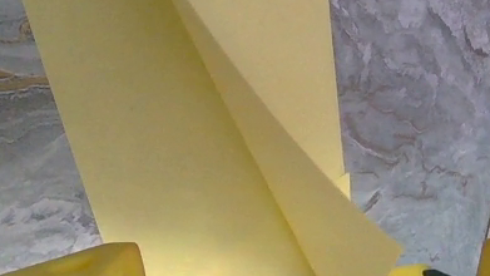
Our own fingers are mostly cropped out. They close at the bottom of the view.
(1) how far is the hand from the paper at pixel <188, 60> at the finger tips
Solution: Something like 7.5 cm.
